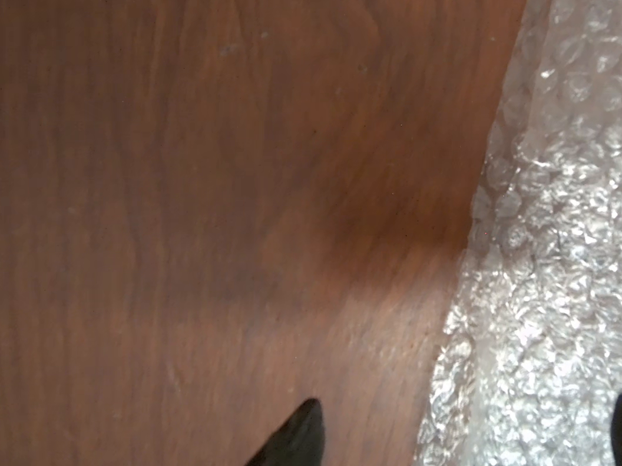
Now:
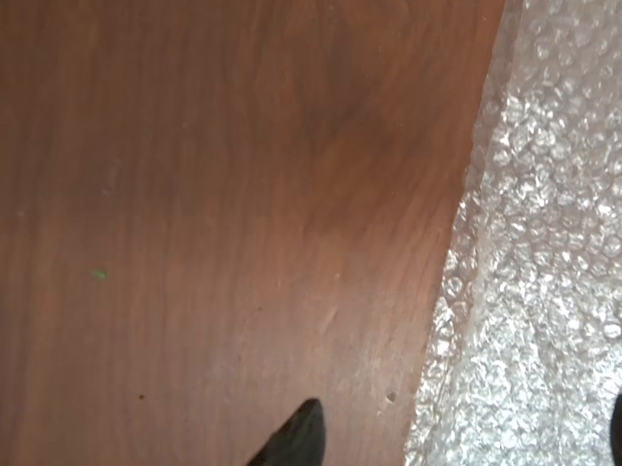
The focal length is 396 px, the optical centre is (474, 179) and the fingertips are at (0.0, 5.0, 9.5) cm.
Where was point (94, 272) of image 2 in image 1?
out of view
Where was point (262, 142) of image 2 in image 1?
[180, 227]
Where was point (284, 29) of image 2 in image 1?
[198, 69]
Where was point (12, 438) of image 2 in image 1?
out of view
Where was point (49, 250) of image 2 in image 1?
out of view
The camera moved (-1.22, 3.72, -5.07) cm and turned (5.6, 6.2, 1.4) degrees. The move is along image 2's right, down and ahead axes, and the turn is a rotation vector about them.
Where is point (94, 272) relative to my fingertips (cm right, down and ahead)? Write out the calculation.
Match in image 1: out of view, so can't triangulate
Depth by eye ≈ 13.6 cm
Right of the camera ≈ -13.1 cm
Down from the camera ≈ 3.0 cm
Offset = (right, down, depth) - fingertips = (-13.1, 3.0, 13.6) - (0.0, 5.0, 9.5) = (-13.1, -2.0, 4.1) cm
Between the fingers? no
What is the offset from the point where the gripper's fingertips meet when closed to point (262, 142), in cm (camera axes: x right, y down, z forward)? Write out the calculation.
Match in image 1: (180, 227)
Lens distortion: small
Without the rotation = (180, 227) rotated by (-5.6, -6.2, -1.4) degrees = (103, 282)
Parallax in x = 103 - 262 = -159 px
Pixels from centre = 103 - 474 = -371 px
Depth = (focal length * move right - pixels from centre * move ahead) / parallax = (396 * (-1.22) - (-371) * (-5.07)) / (-159) = (-483.12 - 1880.97) / (-159) = -2364.09 / (-159) = 14.9 cm
Right of the camera = (x - centre x) * depth / focal length = (262 - 474) * 14.9 / 396 = -8.0 cm
Down from the camera = (y - centre y) * depth / focal length = (142 - 179) * 14.9 / 396 = -1.4 cm
Offset = (right, down, depth) - fingertips = (-8.0, -1.4, 14.9) - (0.0, 5.0, 9.5) = (-8.0, -6.4, 5.4) cm
Between the fingers? no
